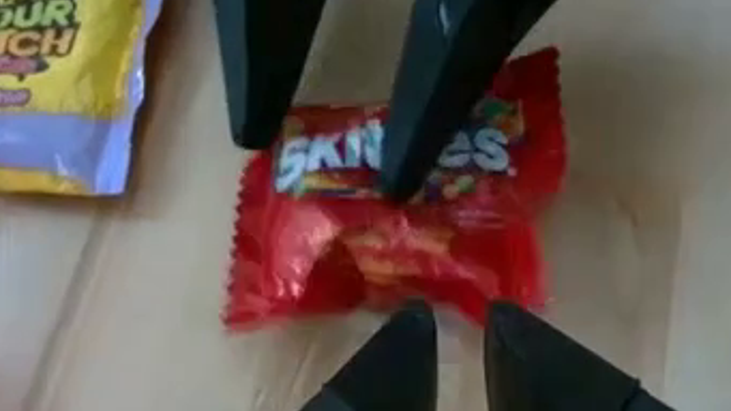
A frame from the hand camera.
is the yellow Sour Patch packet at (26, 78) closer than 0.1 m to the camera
no
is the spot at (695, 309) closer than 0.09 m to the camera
no
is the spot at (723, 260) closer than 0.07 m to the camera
no
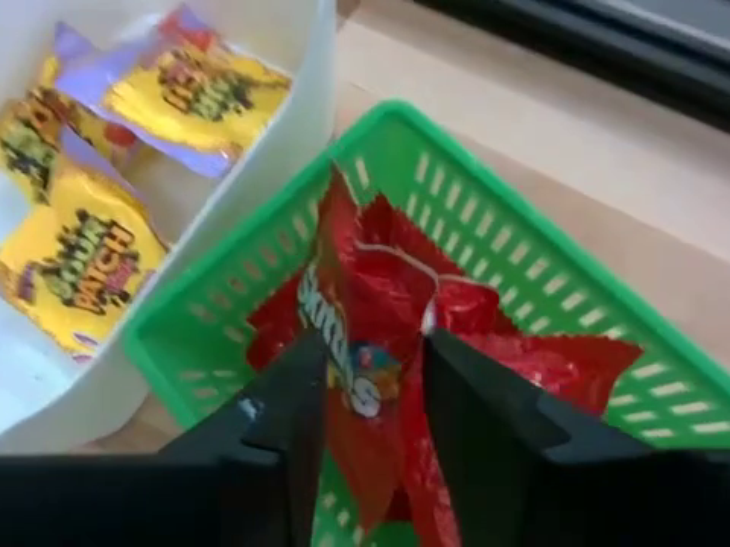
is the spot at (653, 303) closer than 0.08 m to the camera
no
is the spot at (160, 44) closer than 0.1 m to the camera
no
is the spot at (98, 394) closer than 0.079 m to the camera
no
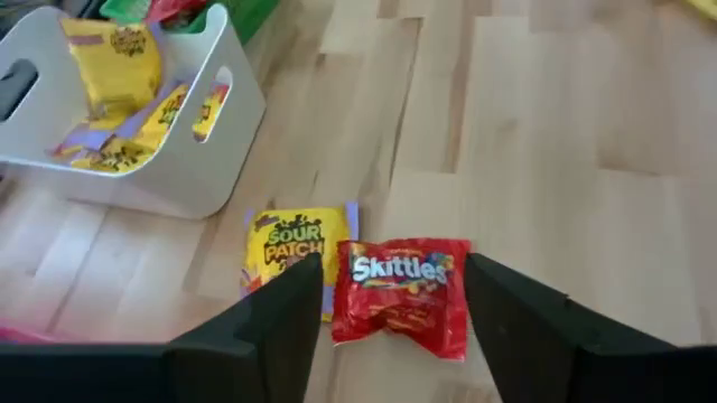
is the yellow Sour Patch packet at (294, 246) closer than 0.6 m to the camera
yes
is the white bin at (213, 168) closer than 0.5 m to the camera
yes
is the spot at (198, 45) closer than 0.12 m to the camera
no
